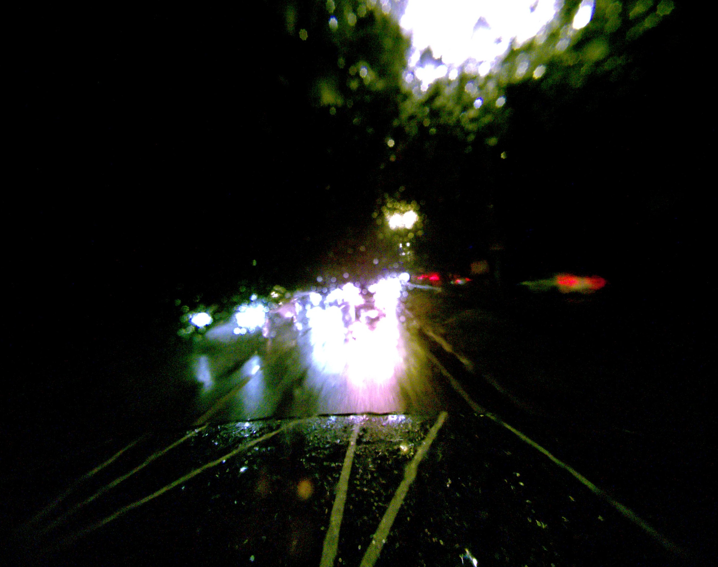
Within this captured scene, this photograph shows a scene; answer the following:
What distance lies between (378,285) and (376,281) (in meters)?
0.20

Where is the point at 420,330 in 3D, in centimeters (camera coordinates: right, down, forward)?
(194, 143, 820)

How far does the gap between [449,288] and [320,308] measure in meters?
9.00

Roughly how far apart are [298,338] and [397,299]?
42.6ft

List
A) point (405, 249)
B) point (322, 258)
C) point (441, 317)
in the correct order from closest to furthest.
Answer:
point (441, 317) < point (405, 249) < point (322, 258)

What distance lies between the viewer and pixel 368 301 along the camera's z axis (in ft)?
39.1

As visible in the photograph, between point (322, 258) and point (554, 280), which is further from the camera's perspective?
point (322, 258)

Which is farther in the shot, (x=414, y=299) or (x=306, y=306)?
(x=306, y=306)

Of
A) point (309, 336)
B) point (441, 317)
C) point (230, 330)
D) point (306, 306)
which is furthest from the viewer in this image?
point (306, 306)

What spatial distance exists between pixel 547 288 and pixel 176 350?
18938 mm

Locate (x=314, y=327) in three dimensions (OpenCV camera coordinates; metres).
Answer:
(-1.80, 1.59, 9.84)

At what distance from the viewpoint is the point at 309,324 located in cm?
1038

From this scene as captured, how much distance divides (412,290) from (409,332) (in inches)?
745

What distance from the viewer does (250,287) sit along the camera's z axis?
28.4 m

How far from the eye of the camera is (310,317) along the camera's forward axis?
513 inches

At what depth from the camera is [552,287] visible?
15210 millimetres

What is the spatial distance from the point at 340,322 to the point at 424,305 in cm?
514

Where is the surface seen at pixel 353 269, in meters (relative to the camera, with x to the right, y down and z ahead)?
(-2.16, -5.22, 77.66)

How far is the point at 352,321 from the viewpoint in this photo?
11708mm

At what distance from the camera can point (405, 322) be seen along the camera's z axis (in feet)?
32.7

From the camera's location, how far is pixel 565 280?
14353mm

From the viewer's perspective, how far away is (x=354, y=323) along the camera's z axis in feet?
33.9
